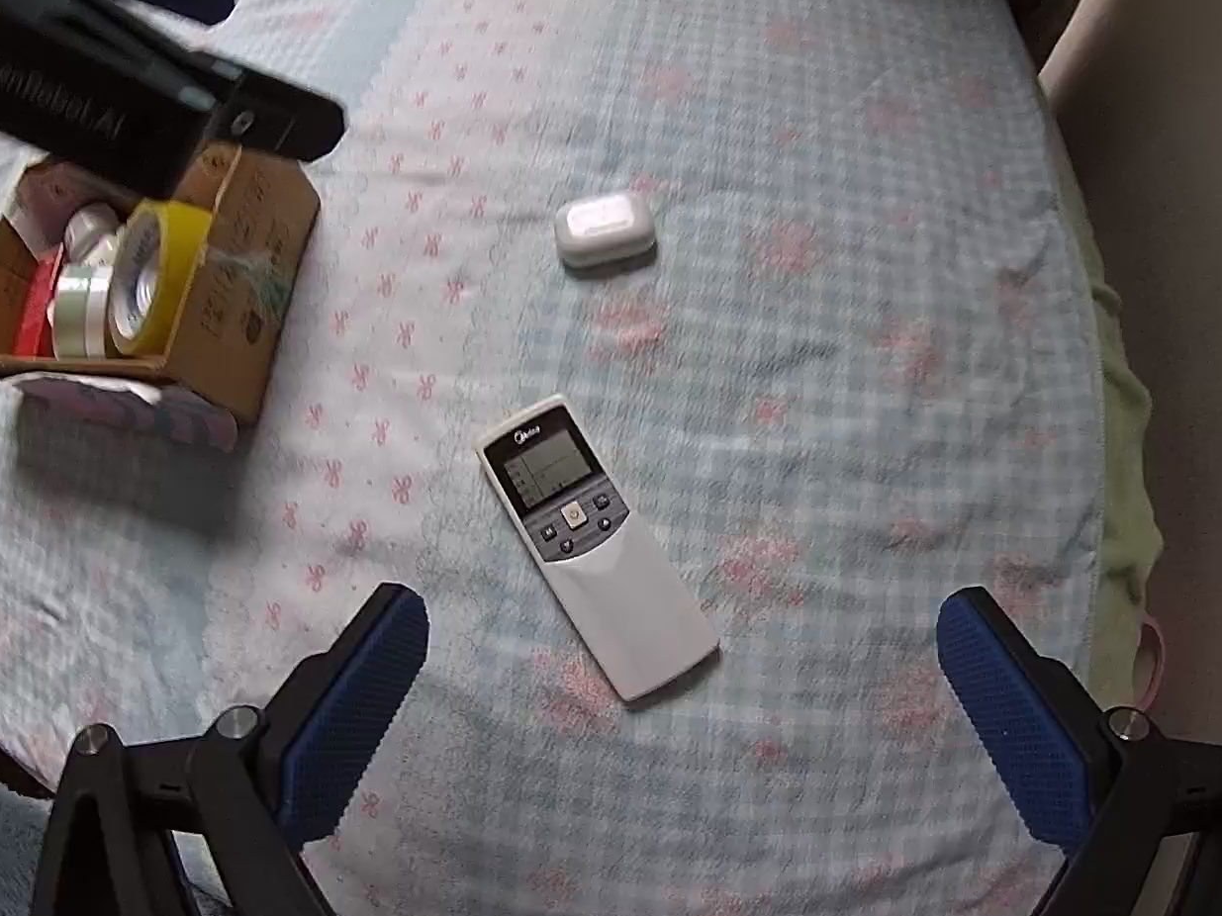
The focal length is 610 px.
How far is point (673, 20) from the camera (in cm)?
42.4
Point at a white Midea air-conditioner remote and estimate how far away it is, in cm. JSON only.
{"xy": [608, 572], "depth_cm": 29.1}
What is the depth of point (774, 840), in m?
0.26
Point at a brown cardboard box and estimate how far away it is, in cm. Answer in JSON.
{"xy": [212, 371], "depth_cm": 24.6}
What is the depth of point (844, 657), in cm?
29.5
